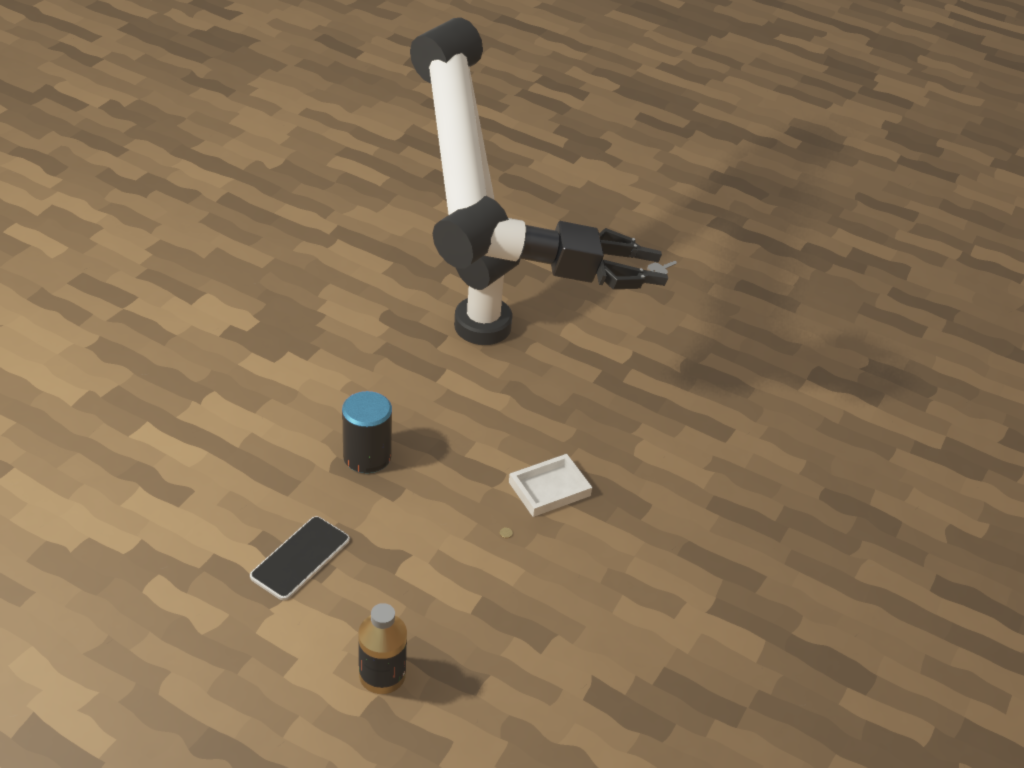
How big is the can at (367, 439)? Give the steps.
Real span ≈ 12.4 cm
Opposite edges: (367, 391), (367, 472)
Span in pixels = 472 − 391 = 81 px
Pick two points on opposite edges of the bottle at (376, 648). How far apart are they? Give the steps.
Real span ≈ 6.0 cm
Opposite edges: (359, 648), (406, 648)
Span in pixels = 406 − 359 = 47 px
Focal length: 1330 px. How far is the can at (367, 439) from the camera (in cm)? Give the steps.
Depth = focal length × real span / span in pixels = 1330 × 12.4 / 81 = 203.6 cm
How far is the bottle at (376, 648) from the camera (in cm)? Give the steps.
Depth = focal length × real span / span in pixels = 1330 × 6.0 / 47 = 169.8 cm
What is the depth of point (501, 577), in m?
1.898
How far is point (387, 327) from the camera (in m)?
2.270
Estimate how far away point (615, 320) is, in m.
2.327
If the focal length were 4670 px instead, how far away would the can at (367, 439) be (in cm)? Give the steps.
Depth = focal length × real span / span in pixels = 4670 × 12.4 / 81 = 714.9 cm
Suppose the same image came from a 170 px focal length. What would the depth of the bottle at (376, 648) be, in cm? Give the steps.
Depth = focal length × real span / span in pixels = 170 × 6.0 / 47 = 21.7 cm
